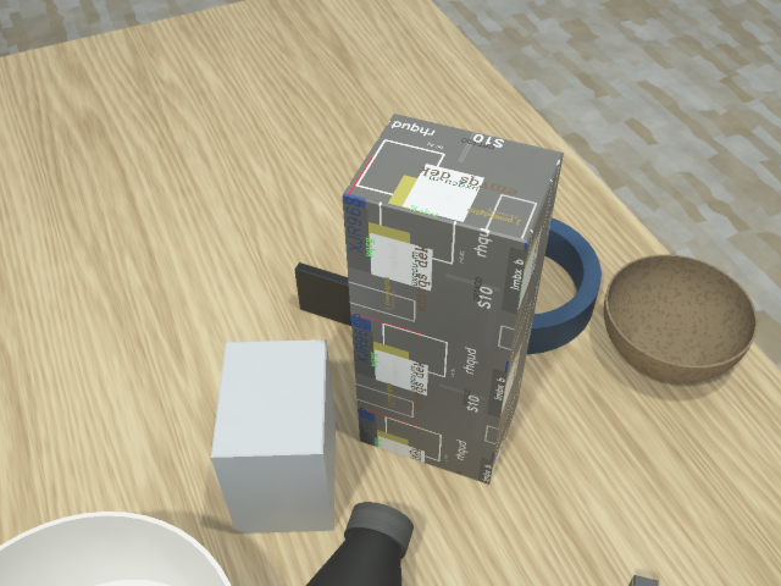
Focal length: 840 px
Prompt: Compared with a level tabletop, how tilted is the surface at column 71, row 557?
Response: 82 degrees

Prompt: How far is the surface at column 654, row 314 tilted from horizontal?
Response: 35 degrees

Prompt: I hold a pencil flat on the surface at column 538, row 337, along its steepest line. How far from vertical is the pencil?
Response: 0 degrees

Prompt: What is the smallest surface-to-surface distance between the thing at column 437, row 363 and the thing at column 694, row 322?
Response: 6 centimetres

